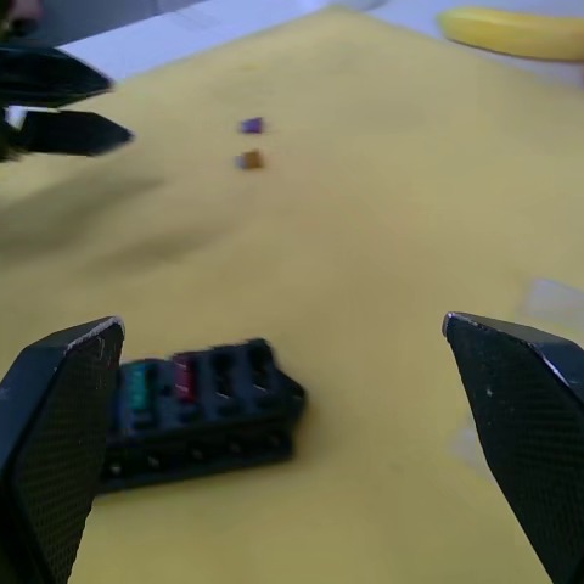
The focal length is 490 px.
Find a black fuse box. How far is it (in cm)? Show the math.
Position in the image: (213, 410)
Opposite edges: (187, 353), (209, 474)
Size in pixels = sqrt((209 - 187)^2 + (474 - 353)^2) = 123 px
True size ≈ 5.0 cm
Depth = focal length * true size / size in pixels = 490 * 5.0 / 123 = 19.9 cm
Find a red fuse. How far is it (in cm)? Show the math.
Position in the image: (184, 371)
Opposite edges: (184, 355), (186, 400)
Size in pixels = sqrt((186 - 184)^2 + (400 - 355)^2) = 45 px
True size ≈ 1.9 cm
Depth = focal length * true size / size in pixels = 490 * 1.9 / 45 = 20.7 cm
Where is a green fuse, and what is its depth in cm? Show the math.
Position in the image: (138, 383)
Opposite edges: (139, 366), (139, 410)
Size in pixels = 410 - 366 = 44 px
True size ≈ 1.8 cm
Depth = focal length * true size / size in pixels = 490 * 1.8 / 44 = 20.0 cm
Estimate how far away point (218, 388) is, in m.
0.195
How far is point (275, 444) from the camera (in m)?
0.200
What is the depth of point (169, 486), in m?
0.199
